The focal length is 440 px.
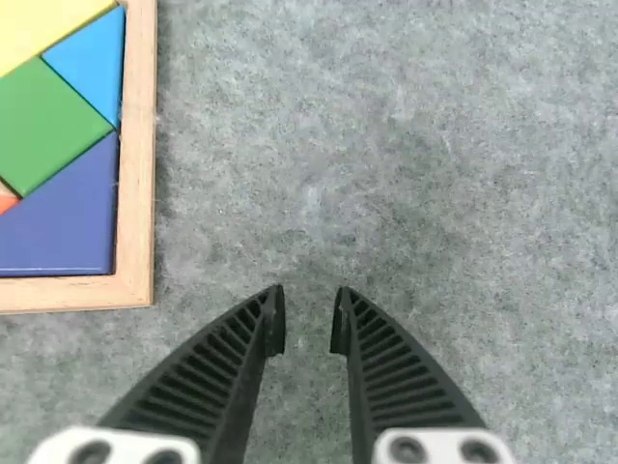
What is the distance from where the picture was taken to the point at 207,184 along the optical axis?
162 millimetres

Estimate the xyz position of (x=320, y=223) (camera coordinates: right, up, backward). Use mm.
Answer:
(6, 1, -165)

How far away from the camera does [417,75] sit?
7.53 inches

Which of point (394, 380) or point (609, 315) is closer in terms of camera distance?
point (394, 380)

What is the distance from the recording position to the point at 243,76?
0.17 meters

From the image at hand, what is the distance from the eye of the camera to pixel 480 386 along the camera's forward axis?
6.42 inches

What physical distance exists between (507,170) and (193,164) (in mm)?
131

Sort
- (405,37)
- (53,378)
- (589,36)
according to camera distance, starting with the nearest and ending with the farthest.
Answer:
(53,378) < (405,37) < (589,36)

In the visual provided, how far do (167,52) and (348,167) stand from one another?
83 mm

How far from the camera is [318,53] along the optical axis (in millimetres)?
184

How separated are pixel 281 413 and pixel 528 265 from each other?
115mm

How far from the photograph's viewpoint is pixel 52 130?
0.14 metres

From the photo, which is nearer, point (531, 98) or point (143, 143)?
point (143, 143)

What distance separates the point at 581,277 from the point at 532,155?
56 millimetres

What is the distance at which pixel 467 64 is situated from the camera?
0.20 meters

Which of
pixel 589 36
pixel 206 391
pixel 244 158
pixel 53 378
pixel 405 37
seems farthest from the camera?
pixel 589 36

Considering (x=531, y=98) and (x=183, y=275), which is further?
(x=531, y=98)

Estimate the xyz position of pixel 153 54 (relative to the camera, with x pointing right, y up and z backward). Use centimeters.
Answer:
(-5.5, 6.3, -16.0)

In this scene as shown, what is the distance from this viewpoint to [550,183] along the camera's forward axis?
19.3cm

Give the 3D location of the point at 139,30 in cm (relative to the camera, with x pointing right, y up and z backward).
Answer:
(-6.0, 7.2, -16.1)

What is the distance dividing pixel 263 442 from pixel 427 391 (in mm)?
71

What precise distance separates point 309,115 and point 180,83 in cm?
5.1

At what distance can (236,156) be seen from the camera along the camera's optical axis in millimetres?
167
